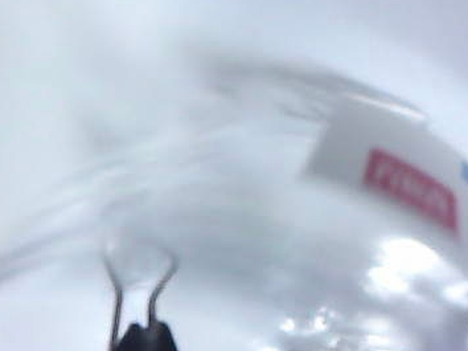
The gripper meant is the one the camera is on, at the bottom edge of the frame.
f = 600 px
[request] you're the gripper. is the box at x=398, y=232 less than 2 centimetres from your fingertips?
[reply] Nope
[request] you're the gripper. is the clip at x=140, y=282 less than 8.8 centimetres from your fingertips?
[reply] Yep
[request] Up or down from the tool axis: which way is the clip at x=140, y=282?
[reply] Down
